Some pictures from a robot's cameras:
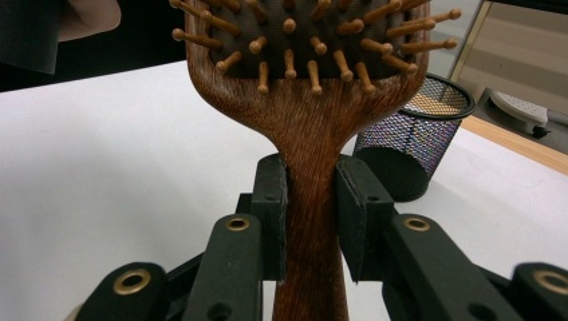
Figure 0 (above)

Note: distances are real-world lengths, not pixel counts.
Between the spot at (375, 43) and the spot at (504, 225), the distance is 272mm.
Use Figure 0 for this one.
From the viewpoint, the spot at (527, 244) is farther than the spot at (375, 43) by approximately 171mm.
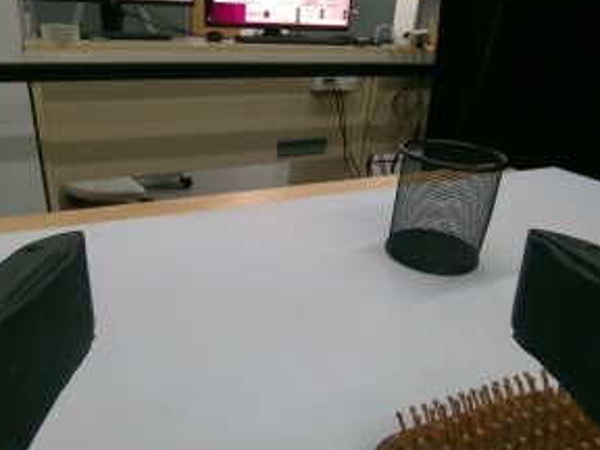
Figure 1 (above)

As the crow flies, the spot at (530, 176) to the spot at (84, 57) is 1165mm.
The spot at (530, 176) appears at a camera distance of 697mm.
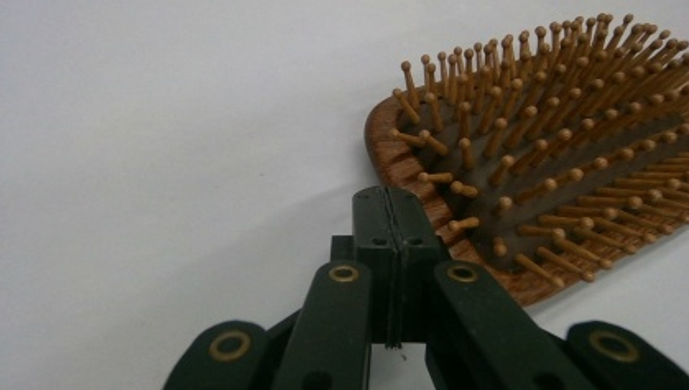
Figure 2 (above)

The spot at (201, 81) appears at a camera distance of 145mm.
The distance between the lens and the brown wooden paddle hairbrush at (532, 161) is 100mm.
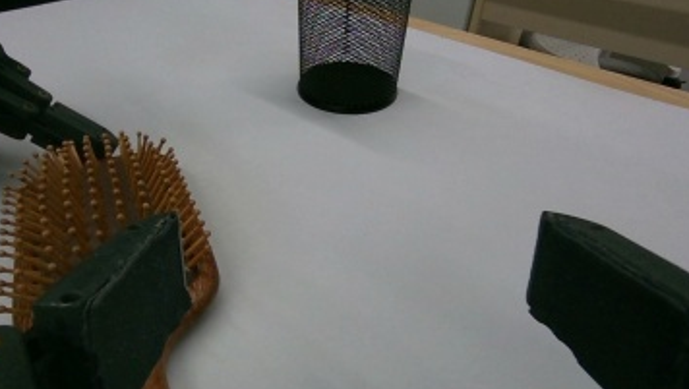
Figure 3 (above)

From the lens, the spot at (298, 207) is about 241mm away.
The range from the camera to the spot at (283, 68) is 383mm.
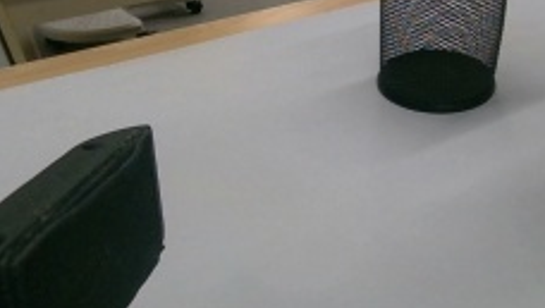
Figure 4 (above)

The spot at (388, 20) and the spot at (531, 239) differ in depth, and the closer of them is the spot at (531, 239).
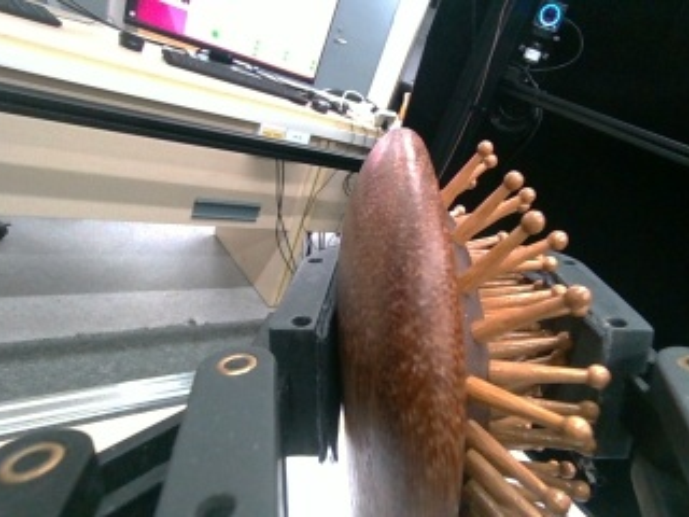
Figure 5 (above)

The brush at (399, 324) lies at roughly 66mm from the camera.
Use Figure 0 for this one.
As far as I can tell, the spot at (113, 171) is 287mm from the camera.
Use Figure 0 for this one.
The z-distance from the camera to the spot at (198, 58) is 83mm.
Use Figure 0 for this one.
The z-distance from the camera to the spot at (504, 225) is 264mm.
